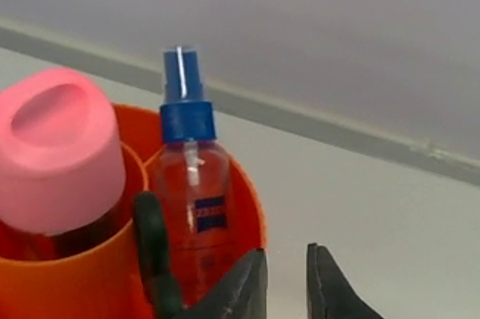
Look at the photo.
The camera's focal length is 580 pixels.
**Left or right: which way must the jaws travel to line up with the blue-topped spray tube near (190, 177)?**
left

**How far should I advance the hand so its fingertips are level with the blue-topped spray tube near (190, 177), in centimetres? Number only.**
6.8

